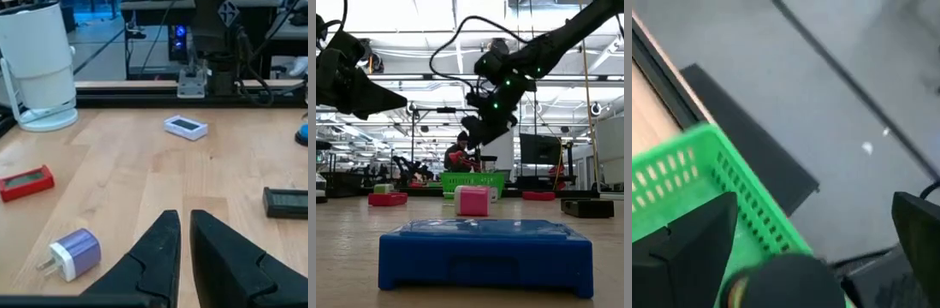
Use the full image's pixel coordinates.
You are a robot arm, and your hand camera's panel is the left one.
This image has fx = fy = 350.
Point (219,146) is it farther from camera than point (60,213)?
yes
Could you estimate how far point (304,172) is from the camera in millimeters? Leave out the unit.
429
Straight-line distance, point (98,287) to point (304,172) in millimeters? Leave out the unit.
417
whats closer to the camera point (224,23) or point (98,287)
point (98,287)
